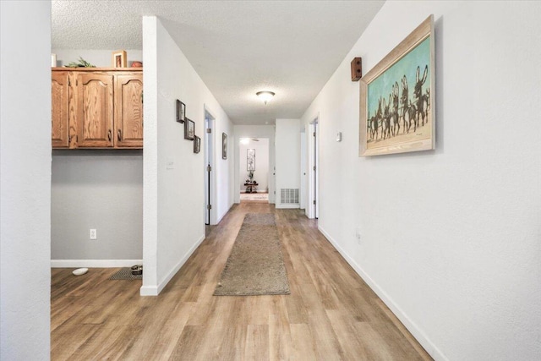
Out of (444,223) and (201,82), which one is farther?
(201,82)

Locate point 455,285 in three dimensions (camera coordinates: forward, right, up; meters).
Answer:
(1.29, 0.91, -0.52)

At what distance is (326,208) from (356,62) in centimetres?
215

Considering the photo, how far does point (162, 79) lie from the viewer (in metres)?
2.35

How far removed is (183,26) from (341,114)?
1.94 metres

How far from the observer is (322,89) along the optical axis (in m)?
4.20

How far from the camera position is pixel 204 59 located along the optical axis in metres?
3.08

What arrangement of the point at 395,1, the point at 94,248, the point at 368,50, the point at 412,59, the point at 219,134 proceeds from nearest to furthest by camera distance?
1. the point at 412,59
2. the point at 395,1
3. the point at 368,50
4. the point at 94,248
5. the point at 219,134

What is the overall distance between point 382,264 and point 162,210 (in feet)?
6.30

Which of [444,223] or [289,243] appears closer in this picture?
[444,223]

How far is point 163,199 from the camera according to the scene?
7.80 feet

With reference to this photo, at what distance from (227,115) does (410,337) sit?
5640 millimetres

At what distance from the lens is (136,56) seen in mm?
2850

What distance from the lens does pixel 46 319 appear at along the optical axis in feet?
3.14

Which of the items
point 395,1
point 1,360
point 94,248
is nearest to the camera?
point 1,360

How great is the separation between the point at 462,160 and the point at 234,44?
2.37m

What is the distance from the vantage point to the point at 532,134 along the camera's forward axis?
91 cm

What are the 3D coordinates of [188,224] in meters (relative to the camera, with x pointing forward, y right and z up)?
(3.18, -0.99, -0.53)

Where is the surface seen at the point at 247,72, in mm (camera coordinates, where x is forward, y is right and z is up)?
(3502, -311, 1448)

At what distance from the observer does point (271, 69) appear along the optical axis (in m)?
3.42

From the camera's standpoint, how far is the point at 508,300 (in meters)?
1.01

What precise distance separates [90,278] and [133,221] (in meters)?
0.64

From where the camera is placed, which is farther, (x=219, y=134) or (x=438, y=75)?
(x=219, y=134)
